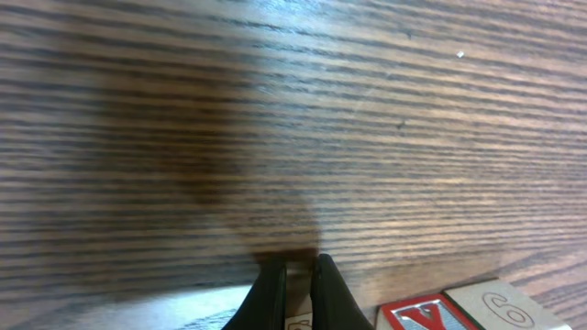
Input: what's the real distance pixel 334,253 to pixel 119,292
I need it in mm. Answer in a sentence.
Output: Pixel 334,253 and pixel 119,292 sit about 66 mm from each other.
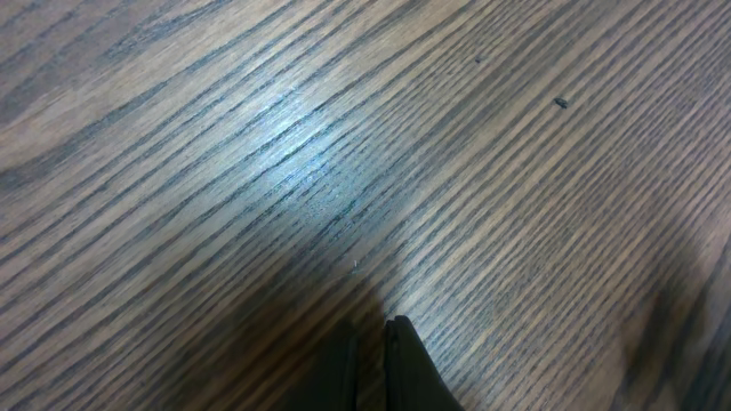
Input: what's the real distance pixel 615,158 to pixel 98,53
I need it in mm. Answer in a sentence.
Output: Pixel 615,158 and pixel 98,53 sit about 156 mm from each other.
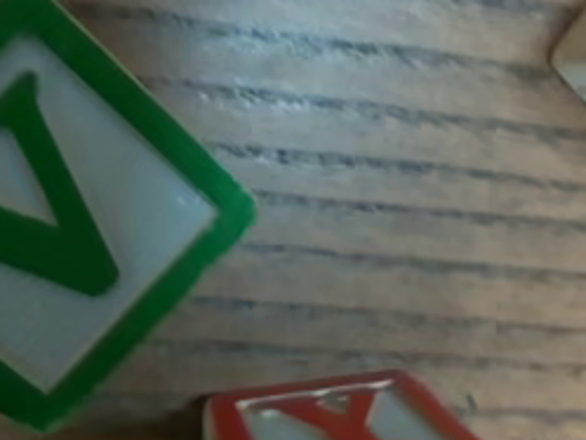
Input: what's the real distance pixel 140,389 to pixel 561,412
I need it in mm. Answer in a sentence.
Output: Pixel 140,389 and pixel 561,412 sit about 67 mm from each other.
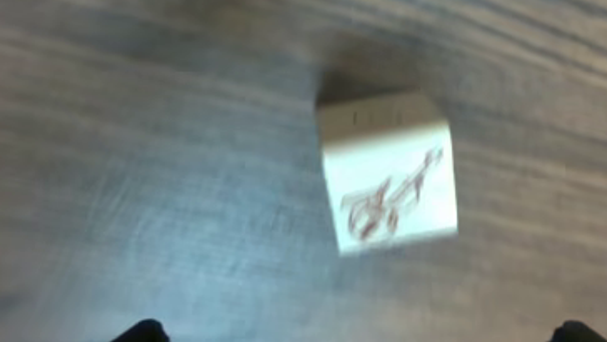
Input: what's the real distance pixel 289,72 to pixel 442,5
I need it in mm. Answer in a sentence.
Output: Pixel 289,72 and pixel 442,5 sit about 44 mm from each other.
